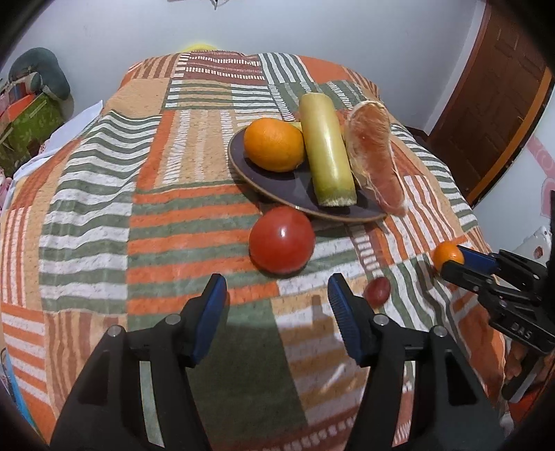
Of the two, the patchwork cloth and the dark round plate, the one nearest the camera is the patchwork cloth.
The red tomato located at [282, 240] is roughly 4 cm across.
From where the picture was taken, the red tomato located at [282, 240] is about 14 cm away.
